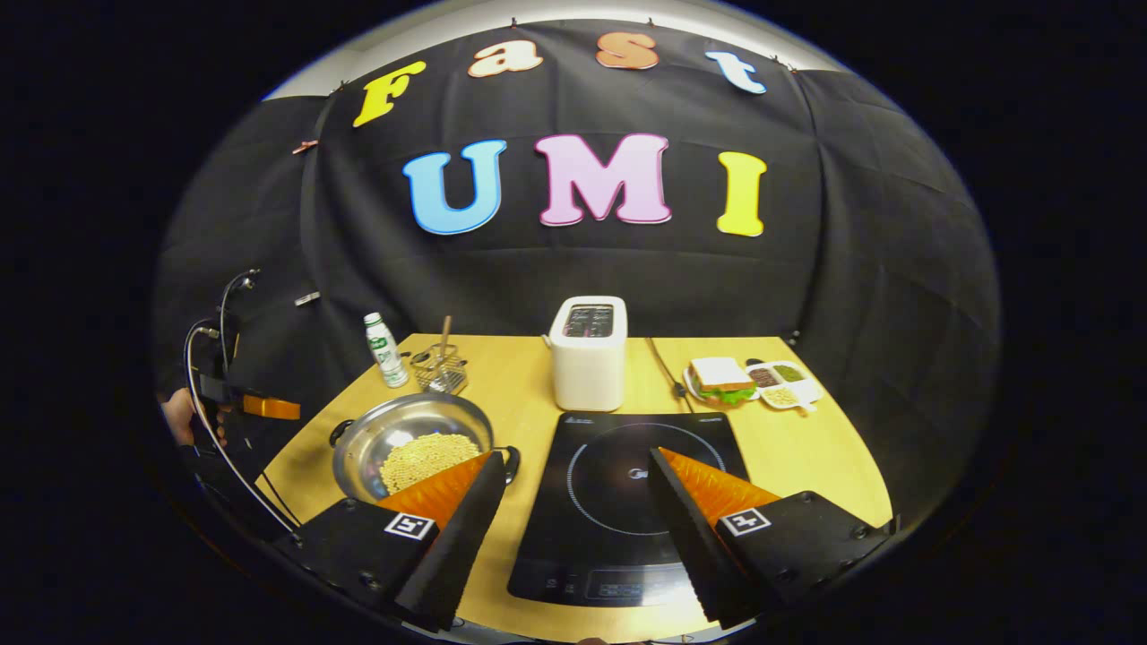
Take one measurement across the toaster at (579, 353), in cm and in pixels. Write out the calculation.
Real size: about 12.2 cm
Edges: (551, 353), (626, 353)
Size in the image = 626 - 551 = 75 px
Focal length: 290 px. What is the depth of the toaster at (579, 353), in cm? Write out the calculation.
Distance = focal length * real size / size in the image = 290 * 12.2 / 75 = 47.2 cm
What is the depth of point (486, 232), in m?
0.796
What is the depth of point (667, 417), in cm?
41.9
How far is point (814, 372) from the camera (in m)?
0.777
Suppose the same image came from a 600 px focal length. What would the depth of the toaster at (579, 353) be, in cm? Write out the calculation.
Distance = focal length * real size / size in the image = 600 * 12.2 / 75 = 97.6 cm
